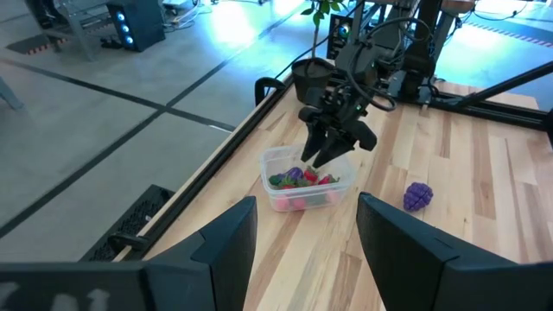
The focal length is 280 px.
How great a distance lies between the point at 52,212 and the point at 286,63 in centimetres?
237.5

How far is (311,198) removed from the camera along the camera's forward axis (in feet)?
1.765

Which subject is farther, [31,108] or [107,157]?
[31,108]

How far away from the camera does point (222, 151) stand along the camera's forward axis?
0.684 metres

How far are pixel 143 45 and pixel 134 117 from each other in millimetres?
1521

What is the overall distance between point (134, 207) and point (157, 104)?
5.808 ft

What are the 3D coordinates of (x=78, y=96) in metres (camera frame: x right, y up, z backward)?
(-1.836, 0.566, -2.528)

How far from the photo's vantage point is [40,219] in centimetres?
153.7

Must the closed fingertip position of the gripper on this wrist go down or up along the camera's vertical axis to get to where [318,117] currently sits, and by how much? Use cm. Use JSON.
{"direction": "up", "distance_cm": 9.8}

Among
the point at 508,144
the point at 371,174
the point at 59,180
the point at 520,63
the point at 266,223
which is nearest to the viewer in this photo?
the point at 266,223

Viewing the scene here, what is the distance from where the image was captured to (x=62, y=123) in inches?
87.40

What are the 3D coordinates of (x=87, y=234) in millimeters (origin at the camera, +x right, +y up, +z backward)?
(-1015, -404, -1468)

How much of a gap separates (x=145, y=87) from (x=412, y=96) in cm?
248.9

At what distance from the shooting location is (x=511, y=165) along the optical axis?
0.665 meters

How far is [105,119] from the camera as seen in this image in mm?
2248

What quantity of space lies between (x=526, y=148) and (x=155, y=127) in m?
2.169

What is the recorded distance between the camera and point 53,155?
76.04 inches

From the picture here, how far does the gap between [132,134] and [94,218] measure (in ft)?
2.521

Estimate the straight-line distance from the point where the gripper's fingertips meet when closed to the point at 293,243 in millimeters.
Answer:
436

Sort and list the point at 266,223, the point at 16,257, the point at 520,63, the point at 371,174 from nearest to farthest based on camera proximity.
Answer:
the point at 266,223
the point at 371,174
the point at 16,257
the point at 520,63

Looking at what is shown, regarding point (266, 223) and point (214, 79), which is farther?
point (214, 79)

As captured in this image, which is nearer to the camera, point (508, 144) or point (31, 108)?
point (508, 144)

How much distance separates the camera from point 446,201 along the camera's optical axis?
589 mm

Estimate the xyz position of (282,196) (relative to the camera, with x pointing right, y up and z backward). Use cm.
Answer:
(0.5, -6.9, -50.7)

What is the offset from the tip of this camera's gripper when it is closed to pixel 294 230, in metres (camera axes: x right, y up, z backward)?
(0.019, -0.120, -0.433)

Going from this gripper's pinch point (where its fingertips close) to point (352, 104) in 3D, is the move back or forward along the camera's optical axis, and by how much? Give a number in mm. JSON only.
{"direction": "forward", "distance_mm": 391}

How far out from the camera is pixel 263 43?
3406 millimetres
